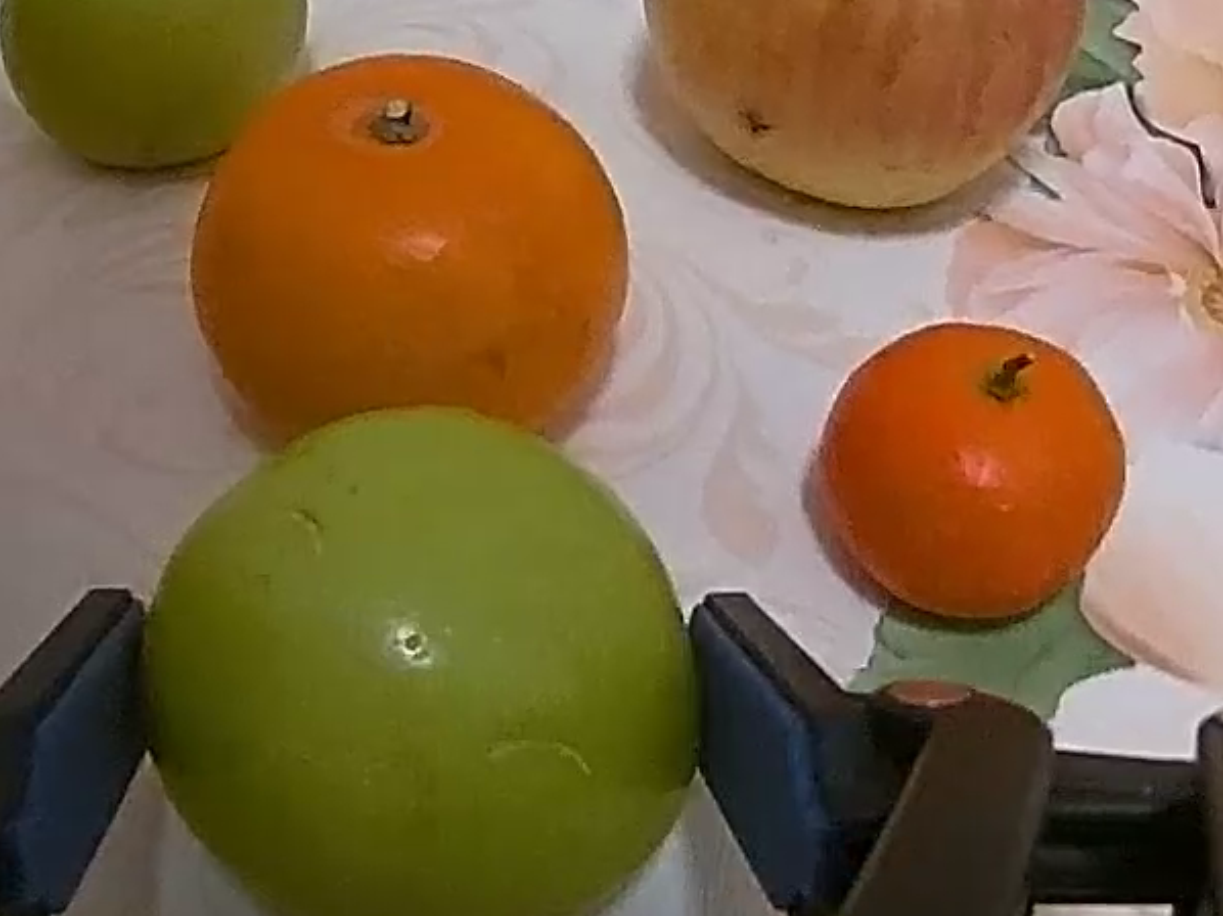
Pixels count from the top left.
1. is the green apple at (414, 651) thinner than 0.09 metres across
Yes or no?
yes
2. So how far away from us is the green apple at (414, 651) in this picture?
0.116 metres
